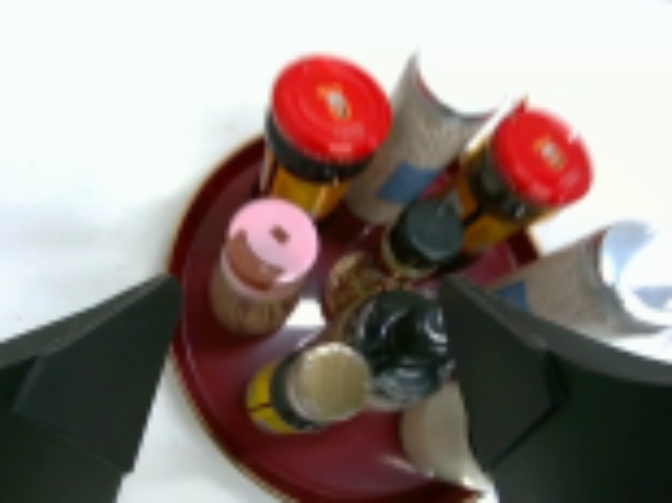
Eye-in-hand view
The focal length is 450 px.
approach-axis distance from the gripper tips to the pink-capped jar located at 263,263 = 4.8 cm
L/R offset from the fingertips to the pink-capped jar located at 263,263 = left: 2.4 cm
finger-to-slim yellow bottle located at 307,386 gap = 4.1 cm
